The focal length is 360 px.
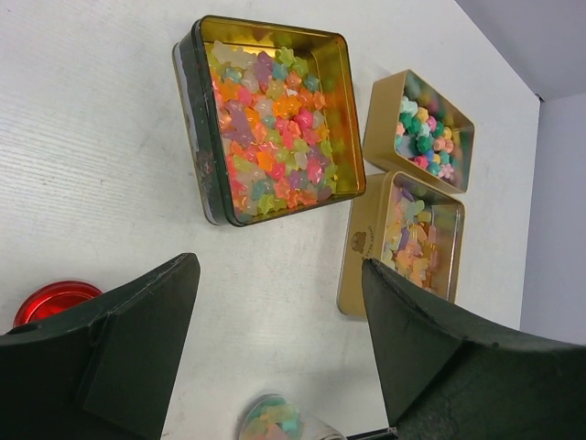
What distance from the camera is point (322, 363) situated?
1.417 feet

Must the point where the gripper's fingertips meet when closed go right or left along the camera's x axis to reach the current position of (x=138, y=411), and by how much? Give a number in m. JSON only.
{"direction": "left", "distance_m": 0.036}

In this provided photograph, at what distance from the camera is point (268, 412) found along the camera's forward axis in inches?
14.11

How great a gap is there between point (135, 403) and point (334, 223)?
14.30 inches

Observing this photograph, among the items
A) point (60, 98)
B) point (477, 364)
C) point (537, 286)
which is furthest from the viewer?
point (537, 286)

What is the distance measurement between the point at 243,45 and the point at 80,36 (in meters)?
0.142

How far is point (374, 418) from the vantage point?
49.4 centimetres

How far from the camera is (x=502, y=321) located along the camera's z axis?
0.743 m

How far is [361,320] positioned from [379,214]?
14.7 cm

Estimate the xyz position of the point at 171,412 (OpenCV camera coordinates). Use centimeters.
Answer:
(-10.7, 16.8, 32.0)

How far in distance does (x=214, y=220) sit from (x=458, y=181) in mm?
417

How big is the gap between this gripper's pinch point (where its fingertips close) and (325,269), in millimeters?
290

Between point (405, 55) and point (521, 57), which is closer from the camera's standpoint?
point (405, 55)

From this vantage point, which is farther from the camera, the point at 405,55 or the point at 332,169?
the point at 405,55

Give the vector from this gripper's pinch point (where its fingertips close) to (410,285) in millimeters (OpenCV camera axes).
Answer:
(41, 2, -40)

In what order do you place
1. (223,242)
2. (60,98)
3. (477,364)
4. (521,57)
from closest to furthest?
(477,364)
(60,98)
(223,242)
(521,57)

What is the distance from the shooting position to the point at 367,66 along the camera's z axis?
475 mm

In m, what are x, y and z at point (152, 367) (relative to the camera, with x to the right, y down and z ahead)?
(-0.040, 0.042, 0.104)

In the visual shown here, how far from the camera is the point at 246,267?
0.366m

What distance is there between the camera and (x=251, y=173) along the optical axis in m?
0.353

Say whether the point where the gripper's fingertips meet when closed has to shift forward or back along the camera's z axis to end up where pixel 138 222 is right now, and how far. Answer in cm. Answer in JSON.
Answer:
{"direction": "forward", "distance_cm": 15.2}

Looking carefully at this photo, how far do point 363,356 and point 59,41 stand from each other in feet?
1.520

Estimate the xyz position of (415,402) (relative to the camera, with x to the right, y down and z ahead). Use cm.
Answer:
(3.0, 4.3, 8.6)

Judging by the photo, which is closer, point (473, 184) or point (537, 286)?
point (473, 184)

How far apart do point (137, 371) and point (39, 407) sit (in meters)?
0.034

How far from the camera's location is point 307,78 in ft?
1.312

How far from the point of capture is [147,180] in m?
0.305
